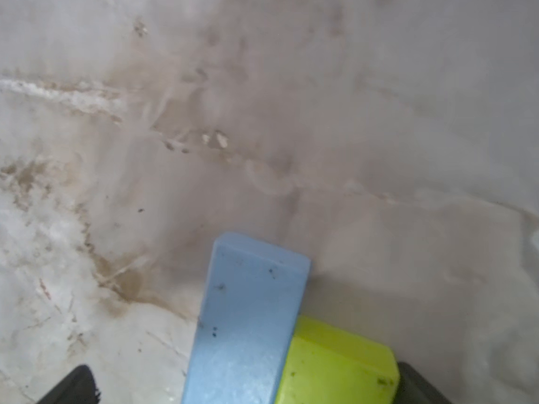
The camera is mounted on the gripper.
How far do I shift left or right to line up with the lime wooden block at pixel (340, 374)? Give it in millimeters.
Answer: Right: 28 mm.
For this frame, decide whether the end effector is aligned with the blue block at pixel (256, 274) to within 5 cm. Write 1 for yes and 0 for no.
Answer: 1
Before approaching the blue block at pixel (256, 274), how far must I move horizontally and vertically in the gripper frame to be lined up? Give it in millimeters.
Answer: Right: 5 mm; up: 30 mm.
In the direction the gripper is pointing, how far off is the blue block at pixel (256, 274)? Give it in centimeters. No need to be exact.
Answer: 1 cm.
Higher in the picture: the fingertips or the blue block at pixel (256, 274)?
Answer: The blue block at pixel (256, 274).
